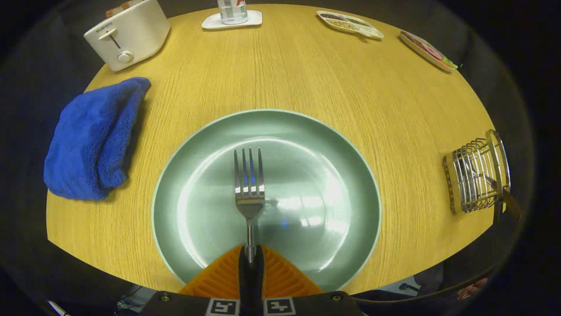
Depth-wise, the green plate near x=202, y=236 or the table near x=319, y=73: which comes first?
the green plate
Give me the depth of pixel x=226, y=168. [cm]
around 17 cm
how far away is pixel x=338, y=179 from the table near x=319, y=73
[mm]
around 181 mm
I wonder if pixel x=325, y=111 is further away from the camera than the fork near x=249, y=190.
yes
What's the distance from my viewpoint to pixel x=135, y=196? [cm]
around 15 cm
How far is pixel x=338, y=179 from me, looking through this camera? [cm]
around 17 cm
